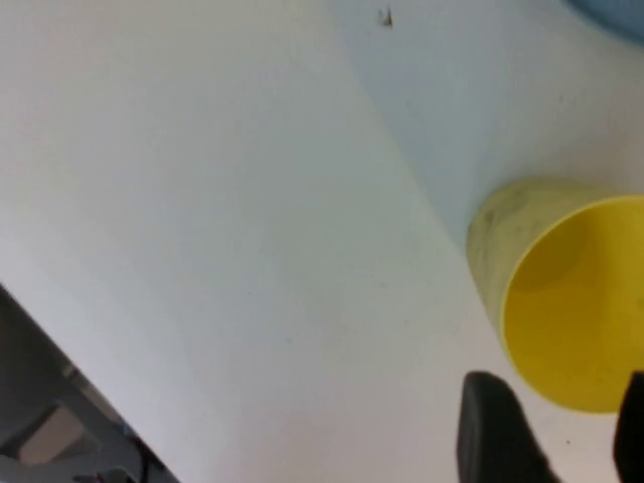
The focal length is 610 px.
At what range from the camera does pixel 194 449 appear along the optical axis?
0.318m

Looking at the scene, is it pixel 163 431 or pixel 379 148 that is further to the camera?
pixel 163 431

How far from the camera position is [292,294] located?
0.273m

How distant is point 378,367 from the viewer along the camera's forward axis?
0.277 metres

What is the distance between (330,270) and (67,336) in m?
0.136

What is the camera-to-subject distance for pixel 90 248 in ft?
0.933

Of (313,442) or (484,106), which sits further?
(313,442)

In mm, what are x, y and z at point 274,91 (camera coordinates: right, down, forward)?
(-19, -69, 256)

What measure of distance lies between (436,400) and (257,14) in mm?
185

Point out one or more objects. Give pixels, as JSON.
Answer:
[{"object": "cup", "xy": [564, 303]}]

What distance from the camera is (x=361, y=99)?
0.826 feet

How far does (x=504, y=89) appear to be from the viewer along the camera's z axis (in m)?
0.241

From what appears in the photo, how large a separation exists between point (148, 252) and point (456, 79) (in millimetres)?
155

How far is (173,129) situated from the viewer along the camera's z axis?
26.4 centimetres

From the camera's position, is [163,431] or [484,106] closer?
[484,106]

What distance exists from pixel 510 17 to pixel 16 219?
0.229 m

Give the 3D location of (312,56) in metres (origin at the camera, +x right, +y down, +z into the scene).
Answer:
(-0.003, -0.081, 0.250)

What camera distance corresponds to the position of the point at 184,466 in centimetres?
32.2
